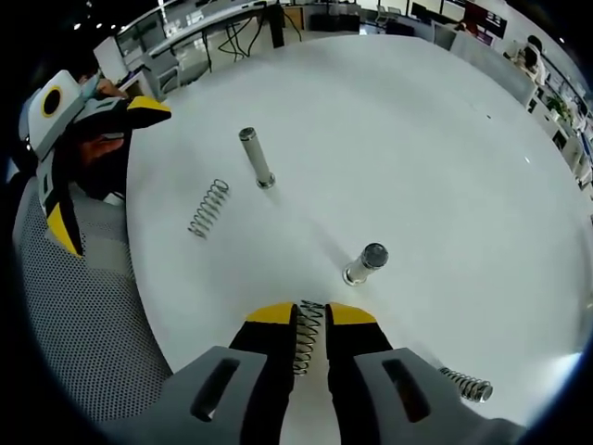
Tell me whether the spring at pixel [306, 336] is closer to the camera than the point at [429, 80]. Reply YES or NO. YES
From where this photo was taken, how far away is the point at [448, 261] in millimetres? Roughly is fine. Just the number. 125
Which is the more faraway one, the point at [293, 119] or the point at [403, 227]? point at [293, 119]
Compare the point at [152, 224] with the point at [409, 290]: which one is closer to the camera? point at [409, 290]
